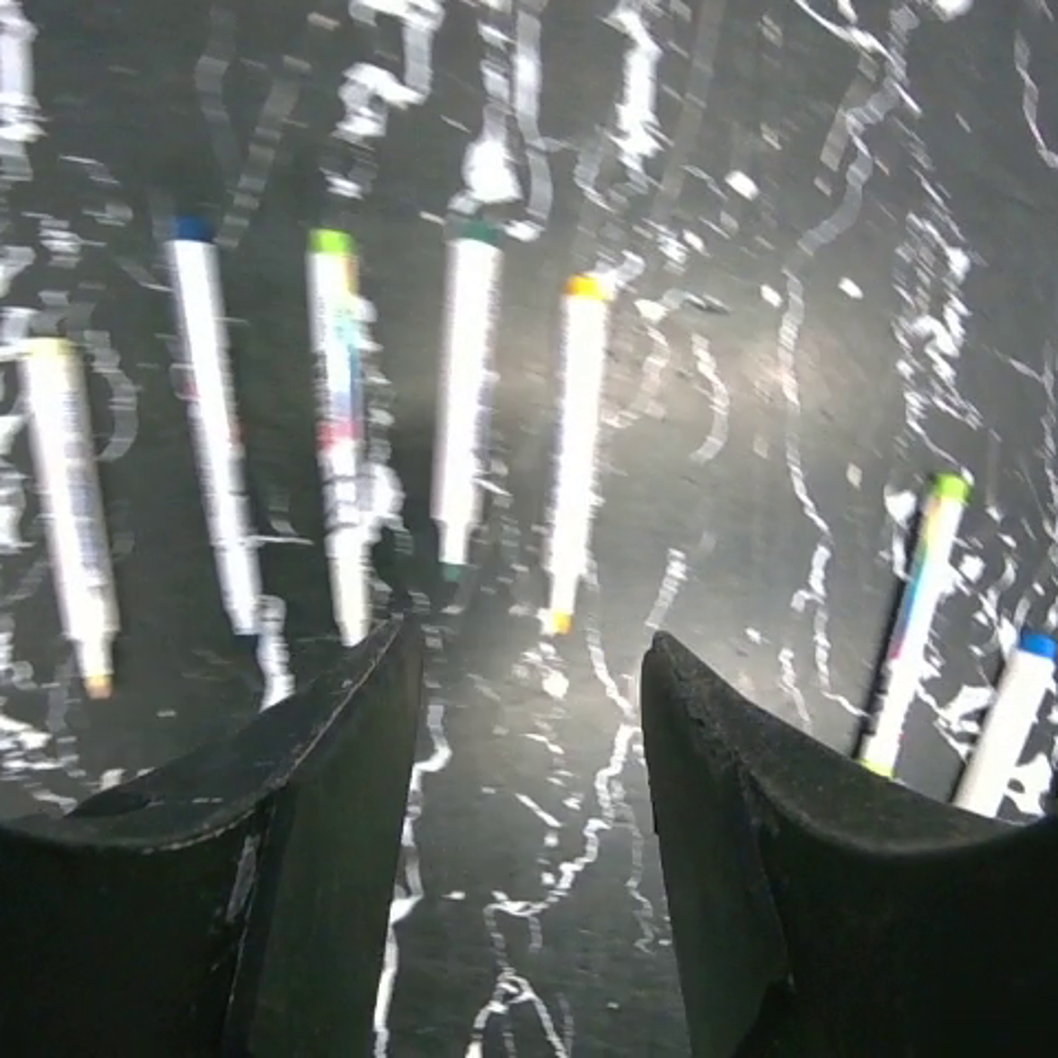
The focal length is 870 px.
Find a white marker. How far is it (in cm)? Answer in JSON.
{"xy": [60, 435], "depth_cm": 26.7}
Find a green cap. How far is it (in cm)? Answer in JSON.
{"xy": [953, 486], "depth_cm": 28.2}
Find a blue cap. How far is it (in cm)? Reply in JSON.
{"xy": [1041, 644], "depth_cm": 29.1}
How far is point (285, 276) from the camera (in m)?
0.269
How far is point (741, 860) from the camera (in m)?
0.075
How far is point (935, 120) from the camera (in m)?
0.275
